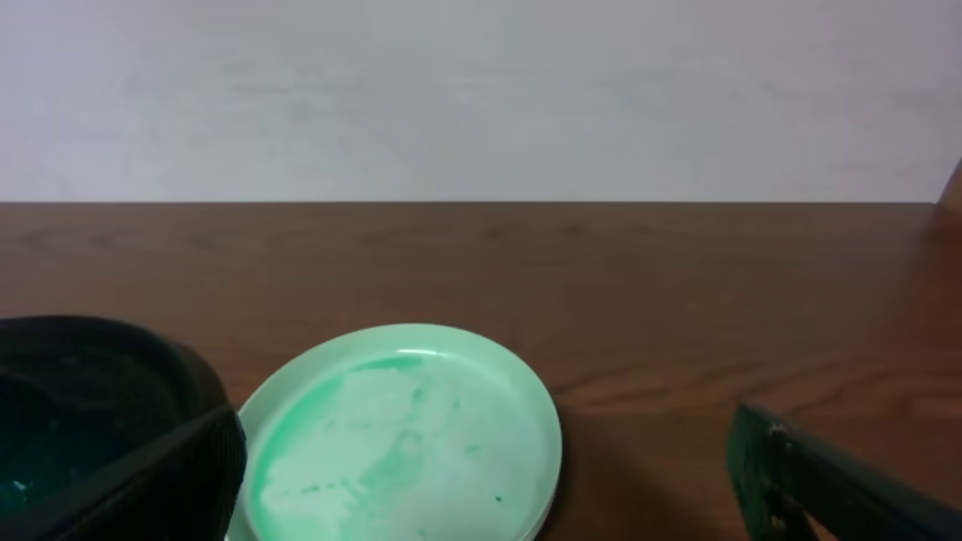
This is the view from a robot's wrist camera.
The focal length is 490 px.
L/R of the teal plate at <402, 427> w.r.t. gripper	Left.
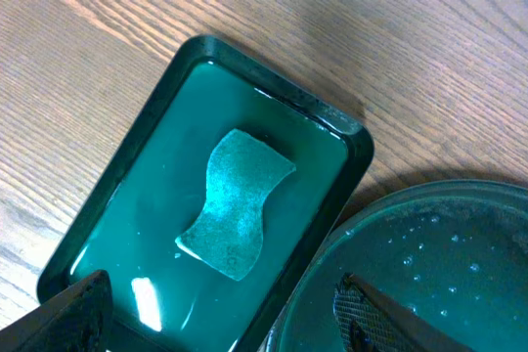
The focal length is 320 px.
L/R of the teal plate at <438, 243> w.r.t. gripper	Right.
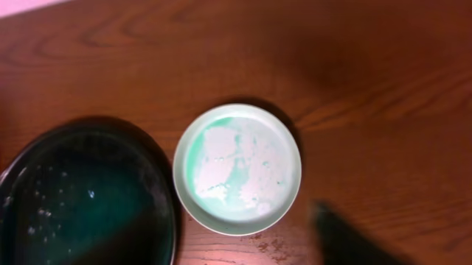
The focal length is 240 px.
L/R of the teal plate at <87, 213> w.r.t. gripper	Left.
